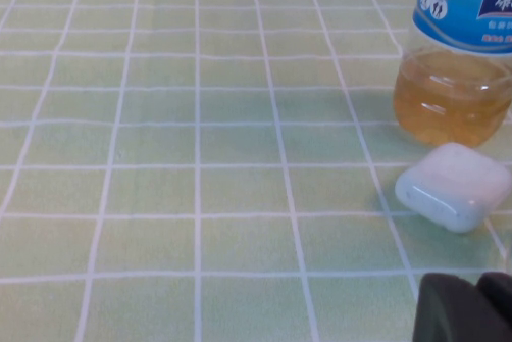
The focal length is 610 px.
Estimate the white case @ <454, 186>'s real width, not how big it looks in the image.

about 4.2 centimetres

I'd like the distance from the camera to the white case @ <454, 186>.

about 30.0 centimetres

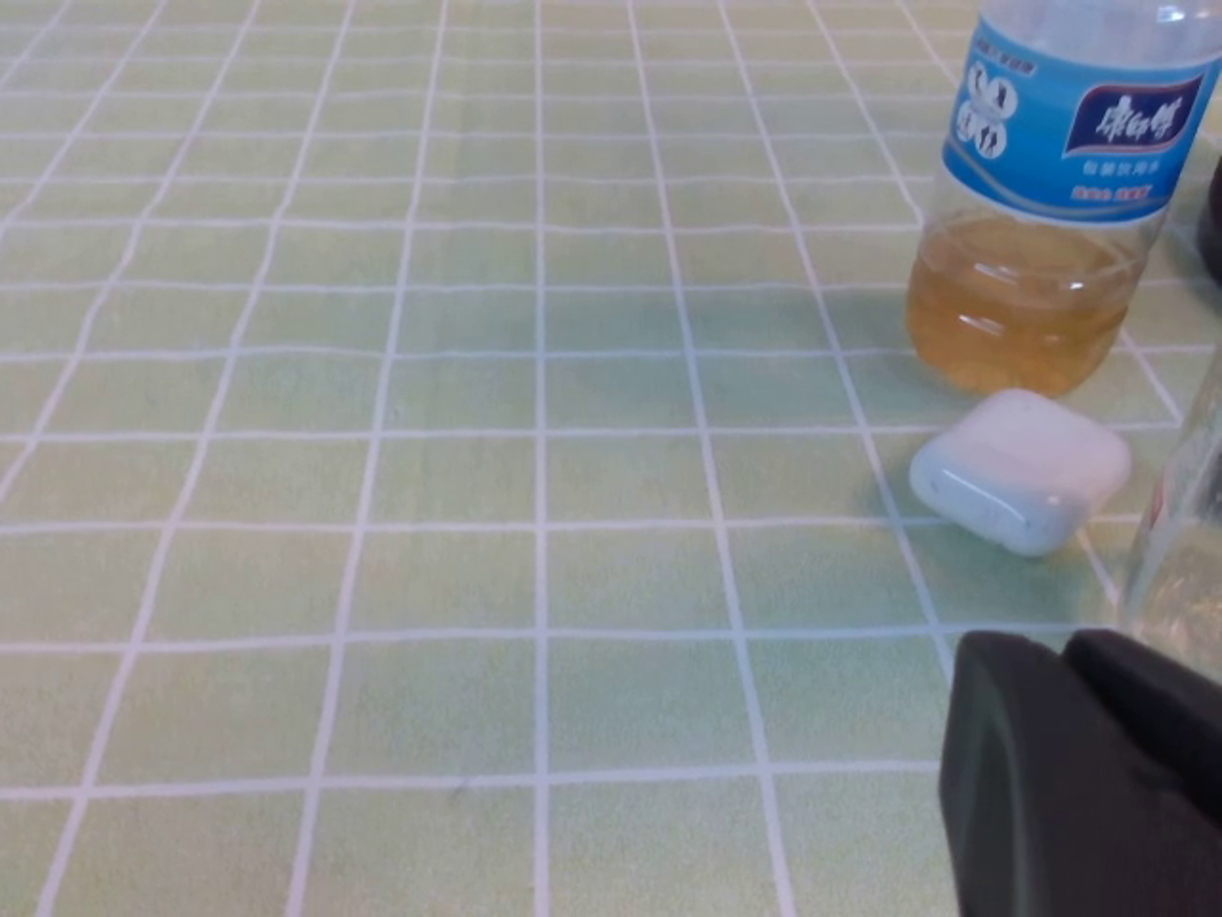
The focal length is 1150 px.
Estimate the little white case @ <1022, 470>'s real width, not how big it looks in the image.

about 4.1 centimetres

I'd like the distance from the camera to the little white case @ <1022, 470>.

about 30.0 centimetres

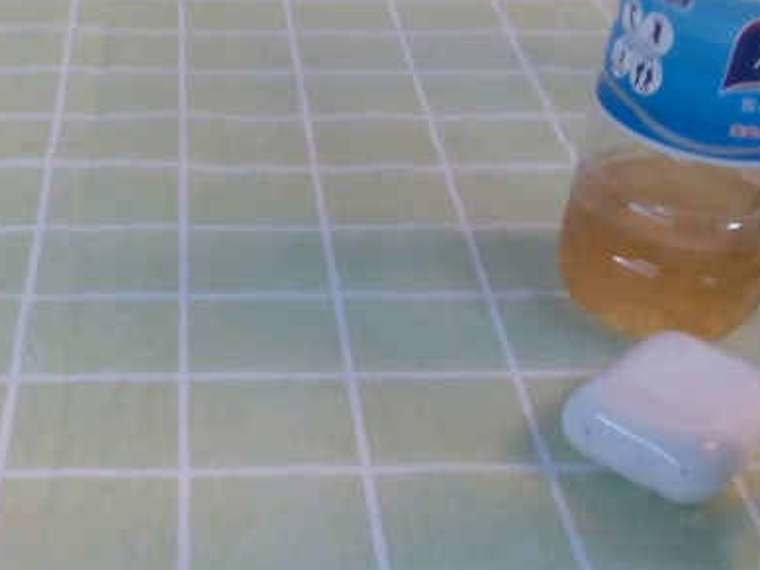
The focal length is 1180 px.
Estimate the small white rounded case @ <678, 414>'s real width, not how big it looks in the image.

about 4.2 centimetres

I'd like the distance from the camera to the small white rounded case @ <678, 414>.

about 30.1 centimetres

